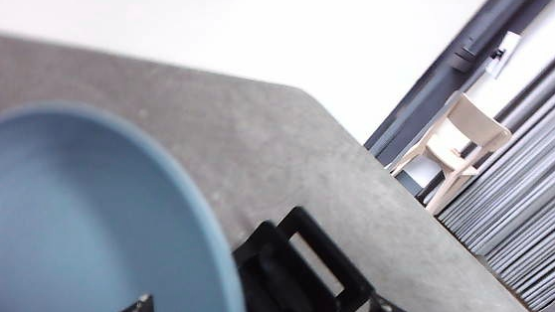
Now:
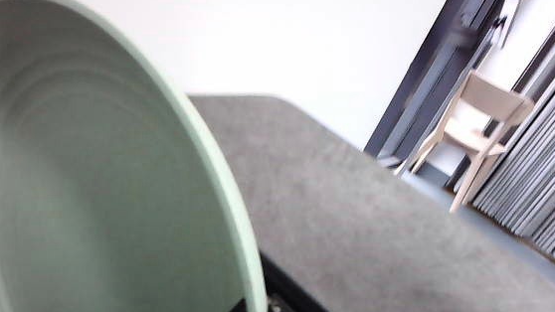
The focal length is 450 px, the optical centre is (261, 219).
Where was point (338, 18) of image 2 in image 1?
[369, 30]
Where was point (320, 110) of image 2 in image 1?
[333, 109]
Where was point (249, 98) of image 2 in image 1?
[281, 89]
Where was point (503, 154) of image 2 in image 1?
[475, 176]
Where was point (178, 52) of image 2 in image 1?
[236, 38]
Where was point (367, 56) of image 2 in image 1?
[384, 67]
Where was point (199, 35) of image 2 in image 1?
[256, 27]
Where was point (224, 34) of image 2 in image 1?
[276, 29]
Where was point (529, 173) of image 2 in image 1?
[494, 198]
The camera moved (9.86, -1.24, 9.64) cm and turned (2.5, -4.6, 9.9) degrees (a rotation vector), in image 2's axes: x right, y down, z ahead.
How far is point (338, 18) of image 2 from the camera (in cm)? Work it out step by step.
In image 1: (369, 30)
Lens distortion: small
Corrected for the turn = (369, 30) rotated by (-2.5, 4.6, -9.9) degrees = (373, 30)
Disparity in x = 373 - 338 = 35 px
Pixels from centre = 373 - 261 = 112 px
Depth = (focal length · move right - pixels from centre · move ahead) / disparity = (450 · 9.86 - 112 · 9.64) / 35 = (4437 - 1079.68) / 35 = 3357.32 / 35 = 95.9 cm
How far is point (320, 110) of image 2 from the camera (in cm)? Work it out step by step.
In image 1: (333, 109)
Lens distortion: small
Corrected for the turn = (333, 109) rotated by (-2.5, 4.6, -9.9) degrees = (351, 114)
Disparity in x = 351 - 320 = 31 px
Pixels from centre = 351 - 261 = 90 px
Depth = (focal length · move right - pixels from centre · move ahead) / disparity = (450 · 9.86 - 90 · 9.64) / 31 = (4437 - 867.6) / 31 = 3569.4 / 31 = 115.1 cm
